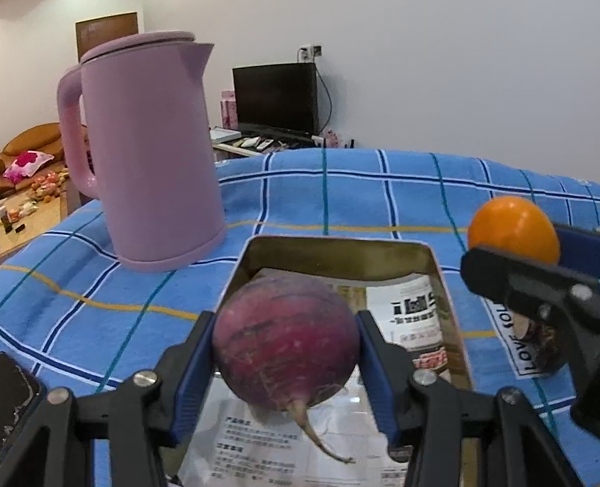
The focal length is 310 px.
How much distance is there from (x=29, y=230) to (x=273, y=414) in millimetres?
1544

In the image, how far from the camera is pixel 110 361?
0.186 meters

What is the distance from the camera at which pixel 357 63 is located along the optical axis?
1481 mm

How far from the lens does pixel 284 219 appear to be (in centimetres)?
37.1

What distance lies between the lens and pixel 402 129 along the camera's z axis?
147.7cm

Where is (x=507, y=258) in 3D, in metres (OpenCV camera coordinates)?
(0.068, 0.005, 0.084)

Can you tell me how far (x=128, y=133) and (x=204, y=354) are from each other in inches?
8.68

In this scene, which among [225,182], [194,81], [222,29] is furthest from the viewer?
[222,29]

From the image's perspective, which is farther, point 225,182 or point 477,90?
point 477,90

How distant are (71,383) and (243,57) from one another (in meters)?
2.452

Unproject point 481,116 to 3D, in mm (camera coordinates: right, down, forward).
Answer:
(837, -576, 1150)

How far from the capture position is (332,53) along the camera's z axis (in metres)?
1.549

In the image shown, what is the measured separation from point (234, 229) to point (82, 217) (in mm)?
214

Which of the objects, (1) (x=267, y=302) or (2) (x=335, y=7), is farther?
(2) (x=335, y=7)

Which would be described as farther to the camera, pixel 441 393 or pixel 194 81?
pixel 194 81

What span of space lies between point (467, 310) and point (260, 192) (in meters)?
0.280

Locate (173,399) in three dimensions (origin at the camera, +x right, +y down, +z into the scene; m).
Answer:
(-0.033, 0.041, 0.069)

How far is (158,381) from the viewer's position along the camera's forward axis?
0.073 meters

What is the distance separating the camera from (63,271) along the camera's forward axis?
0.846 feet

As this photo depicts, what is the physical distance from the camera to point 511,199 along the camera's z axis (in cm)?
9.9

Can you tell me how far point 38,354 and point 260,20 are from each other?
7.629 ft

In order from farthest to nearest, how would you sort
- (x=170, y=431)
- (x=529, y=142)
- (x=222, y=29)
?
1. (x=222, y=29)
2. (x=529, y=142)
3. (x=170, y=431)

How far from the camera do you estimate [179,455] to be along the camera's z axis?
0.435 ft
